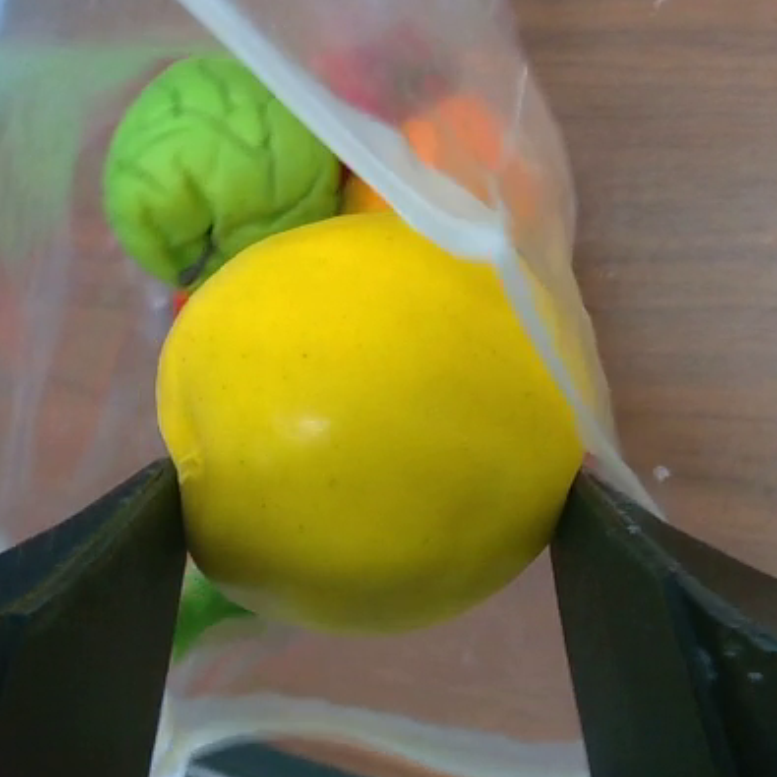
The yellow fruit at (368, 427) — depth? (in centimeters)
Answer:
11.6 cm, roughly.
With the gripper opened to 10 cm, will the yellow fruit at (368, 427) fit between the fingers? Return a boolean.
Answer:
true
